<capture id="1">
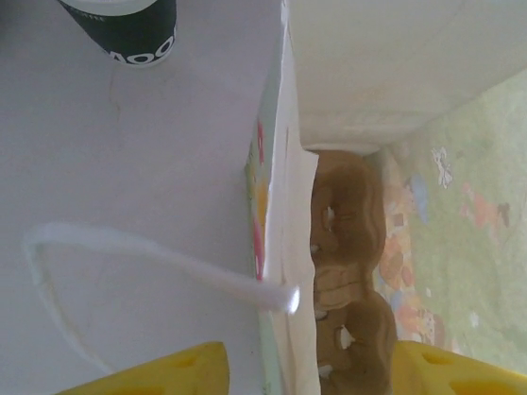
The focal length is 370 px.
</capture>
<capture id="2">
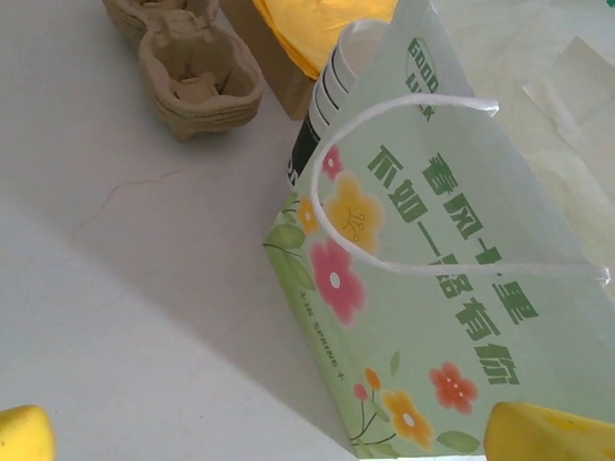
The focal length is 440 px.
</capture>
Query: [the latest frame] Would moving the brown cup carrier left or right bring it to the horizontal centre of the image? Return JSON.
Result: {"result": "right"}
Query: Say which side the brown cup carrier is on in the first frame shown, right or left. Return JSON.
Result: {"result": "right"}
